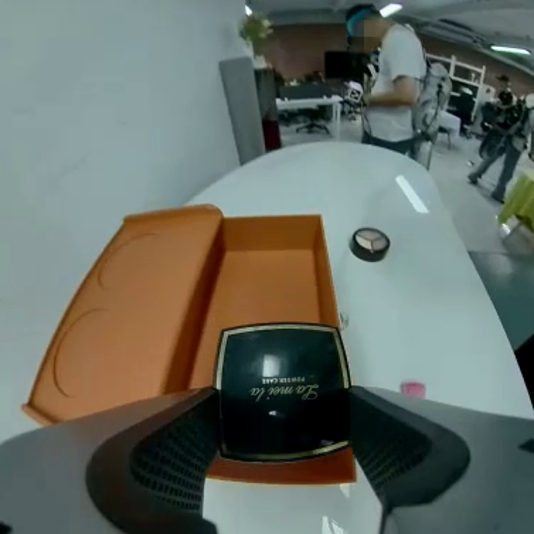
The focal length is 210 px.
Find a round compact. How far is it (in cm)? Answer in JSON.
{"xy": [371, 244], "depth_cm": 25.2}
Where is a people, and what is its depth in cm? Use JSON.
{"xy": [390, 101], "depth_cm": 78.2}
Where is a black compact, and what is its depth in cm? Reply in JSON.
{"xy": [282, 380], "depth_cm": 8.6}
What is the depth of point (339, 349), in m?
0.096
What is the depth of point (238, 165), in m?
0.926
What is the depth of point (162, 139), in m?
0.389
